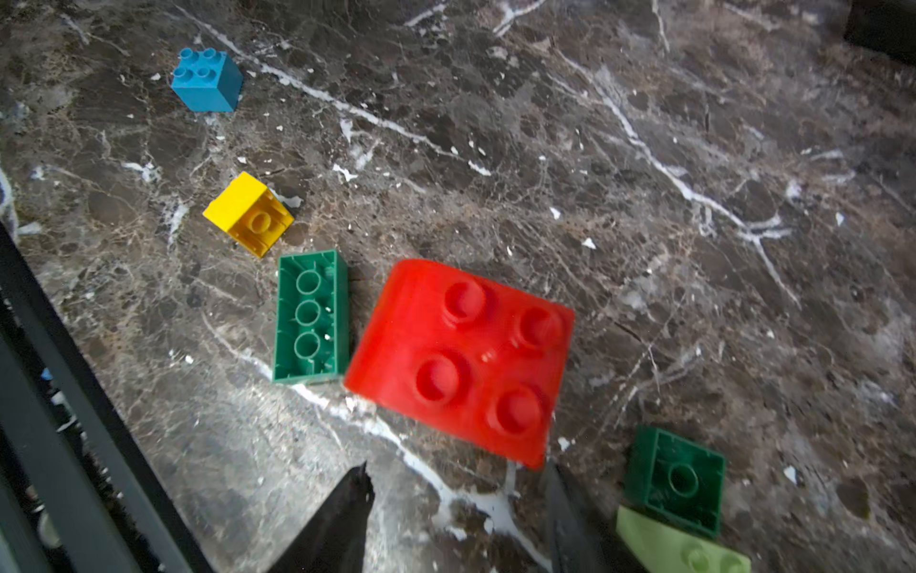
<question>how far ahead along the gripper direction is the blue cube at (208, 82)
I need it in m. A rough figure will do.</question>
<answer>0.19 m from the fingertips.</answer>
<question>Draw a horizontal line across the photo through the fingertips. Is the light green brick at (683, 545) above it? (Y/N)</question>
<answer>N.</answer>
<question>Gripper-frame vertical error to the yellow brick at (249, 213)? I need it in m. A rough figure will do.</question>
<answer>The up/down move of the end effector in its own frame that lines it up with the yellow brick at (249, 213) is 0.05 m up.</answer>
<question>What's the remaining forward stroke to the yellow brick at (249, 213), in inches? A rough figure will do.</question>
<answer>4 in or so.</answer>
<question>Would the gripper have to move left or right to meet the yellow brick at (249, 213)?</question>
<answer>My answer: left.</answer>
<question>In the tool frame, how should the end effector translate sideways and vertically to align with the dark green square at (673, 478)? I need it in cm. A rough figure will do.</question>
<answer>It's 10 cm to the right and 5 cm down.</answer>
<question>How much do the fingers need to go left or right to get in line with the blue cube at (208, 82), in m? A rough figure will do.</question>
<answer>It comes to 0.17 m to the left.</answer>
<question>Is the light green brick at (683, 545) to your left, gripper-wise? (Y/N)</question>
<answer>N.</answer>
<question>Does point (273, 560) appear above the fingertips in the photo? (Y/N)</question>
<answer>N.</answer>
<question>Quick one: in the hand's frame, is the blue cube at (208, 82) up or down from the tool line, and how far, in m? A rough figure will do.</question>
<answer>The TCP, moving up or down in gripper coordinates to center on the blue cube at (208, 82), needs to go 0.11 m up.</answer>
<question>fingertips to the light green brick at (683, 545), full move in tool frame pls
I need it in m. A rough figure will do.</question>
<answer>In the gripper frame, the offset from the fingertips to the light green brick at (683, 545) is 0.10 m to the right, 0.06 m down and 0.02 m forward.</answer>
